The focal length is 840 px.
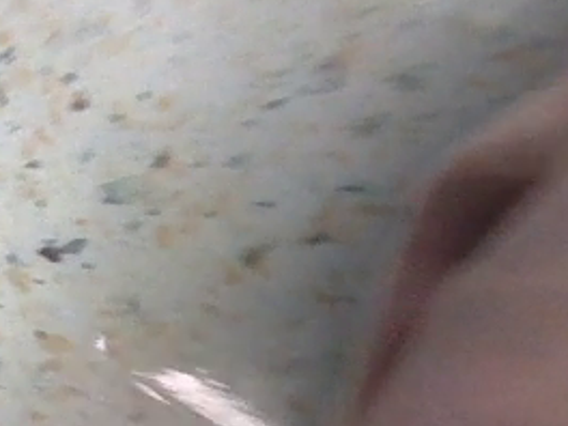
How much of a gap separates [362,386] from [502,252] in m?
0.028

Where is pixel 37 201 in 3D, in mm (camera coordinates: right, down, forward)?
(-33, -1, 115)

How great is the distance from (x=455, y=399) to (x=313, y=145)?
43mm

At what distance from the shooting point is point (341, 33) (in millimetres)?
108

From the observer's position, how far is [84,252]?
117 mm

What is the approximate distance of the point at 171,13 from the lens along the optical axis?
0.108m

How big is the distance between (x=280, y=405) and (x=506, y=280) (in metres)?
0.038

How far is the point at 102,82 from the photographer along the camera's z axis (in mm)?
110

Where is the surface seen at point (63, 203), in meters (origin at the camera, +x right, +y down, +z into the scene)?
(-0.029, -0.001, 0.115)

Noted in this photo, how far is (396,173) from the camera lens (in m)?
0.113

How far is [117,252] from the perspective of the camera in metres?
0.117

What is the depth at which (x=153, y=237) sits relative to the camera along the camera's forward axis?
11.6cm

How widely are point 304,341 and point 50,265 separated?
0.037 metres

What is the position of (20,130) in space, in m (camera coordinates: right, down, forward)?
(-0.034, -0.011, 0.112)

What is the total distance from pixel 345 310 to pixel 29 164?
47mm

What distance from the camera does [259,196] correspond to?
4.49 inches

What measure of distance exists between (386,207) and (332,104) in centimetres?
1.6

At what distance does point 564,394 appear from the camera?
119 mm
